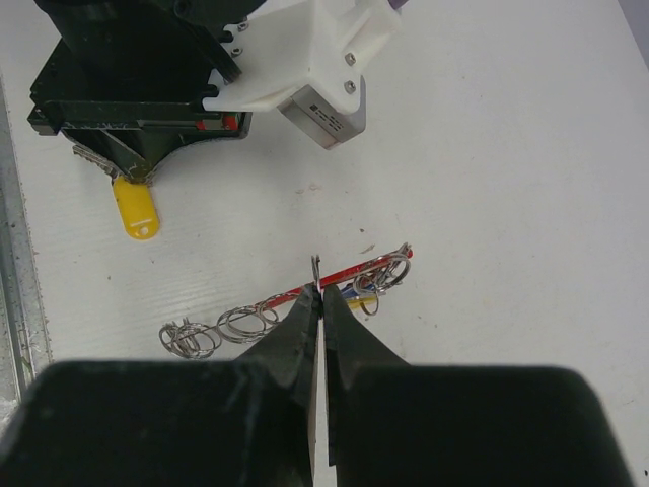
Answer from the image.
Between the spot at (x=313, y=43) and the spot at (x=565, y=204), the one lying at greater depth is the spot at (x=565, y=204).
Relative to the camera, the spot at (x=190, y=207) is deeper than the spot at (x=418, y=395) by 25.9 centimeters.
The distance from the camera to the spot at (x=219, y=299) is 28.3 centimeters.
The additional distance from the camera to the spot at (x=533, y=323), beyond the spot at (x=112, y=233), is 9.0 centimeters.
